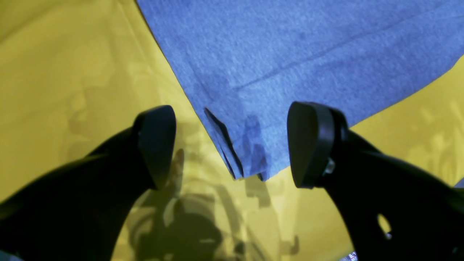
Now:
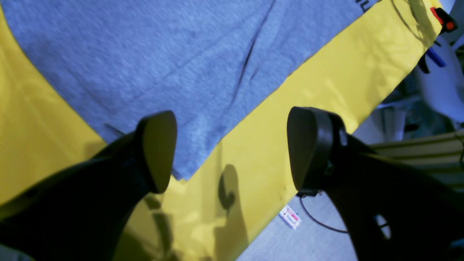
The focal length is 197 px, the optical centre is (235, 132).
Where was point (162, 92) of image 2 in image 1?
[263, 91]
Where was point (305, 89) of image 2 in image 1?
[425, 108]
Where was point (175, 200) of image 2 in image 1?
[257, 198]
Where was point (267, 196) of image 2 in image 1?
hidden
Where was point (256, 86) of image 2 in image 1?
[362, 97]
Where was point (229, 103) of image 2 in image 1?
hidden
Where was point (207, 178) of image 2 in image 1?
[291, 185]
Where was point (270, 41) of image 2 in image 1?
[389, 47]
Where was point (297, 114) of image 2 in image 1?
on the gripper
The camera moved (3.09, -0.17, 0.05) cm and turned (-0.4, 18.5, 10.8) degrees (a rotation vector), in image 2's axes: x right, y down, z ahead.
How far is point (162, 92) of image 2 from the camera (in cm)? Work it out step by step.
In image 1: (263, 91)
Lens distortion: small
Without the rotation = (263, 91) rotated by (0.4, -18.5, -10.8) degrees = (191, 91)
Shift in x = 191 - 162 = 29 px
Pixels from centre = 191 - 235 = -44 px
Depth = (focal length · move right - pixels from centre · move ahead) / shift = (197 · 3.09 - (-44) · 0.05) / 29 = (608.73 - (-2.2)) / 29 = 610.93 / 29 = 21.1 cm
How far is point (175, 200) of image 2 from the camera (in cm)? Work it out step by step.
In image 1: (257, 198)
Lens distortion: small
Without the rotation = (257, 198) rotated by (0.4, -18.5, -10.8) degrees = (205, 198)
Shift in x = 205 - 175 = 30 px
Pixels from centre = 205 - 235 = -30 px
Depth = (focal length · move right - pixels from centre · move ahead) / shift = (197 · 3.09 - (-30) · 0.05) / 30 = (608.73 - (-1.5)) / 30 = 610.23 / 30 = 20.3 cm
